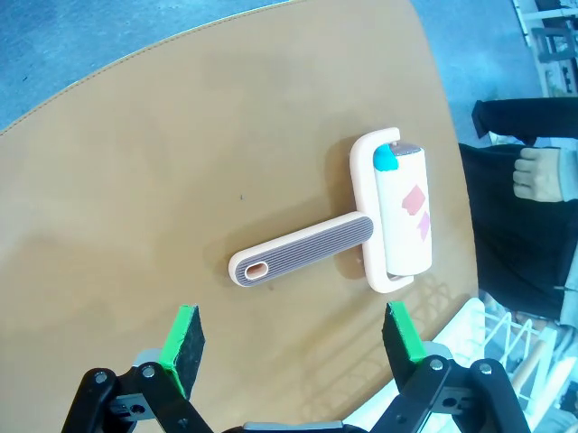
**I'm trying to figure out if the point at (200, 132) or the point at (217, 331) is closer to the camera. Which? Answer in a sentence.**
Between the point at (200, 132) and the point at (217, 331), the one that comes first in depth is the point at (200, 132).

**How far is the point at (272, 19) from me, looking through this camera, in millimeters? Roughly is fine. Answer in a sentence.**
Along the camera's viewing axis, the point at (272, 19) is 205 mm out.

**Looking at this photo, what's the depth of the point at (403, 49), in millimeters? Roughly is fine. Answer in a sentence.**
The point at (403, 49) sits 265 mm from the camera.

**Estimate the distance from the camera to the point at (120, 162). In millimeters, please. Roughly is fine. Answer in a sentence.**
In this image, the depth of the point at (120, 162) is roughly 180 mm.

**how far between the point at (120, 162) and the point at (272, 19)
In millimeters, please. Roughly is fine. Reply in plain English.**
Straight-line distance, the point at (120, 162) to the point at (272, 19): 145 mm.

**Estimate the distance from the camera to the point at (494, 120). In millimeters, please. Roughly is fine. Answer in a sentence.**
The z-distance from the camera to the point at (494, 120) is 1461 mm.

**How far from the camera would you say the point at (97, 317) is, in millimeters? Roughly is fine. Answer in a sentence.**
Seen from the camera, the point at (97, 317) lies at a depth of 188 mm.

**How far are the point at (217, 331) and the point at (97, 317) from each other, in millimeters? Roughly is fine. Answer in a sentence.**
The actual distance between the point at (217, 331) and the point at (97, 317) is close to 88 mm.

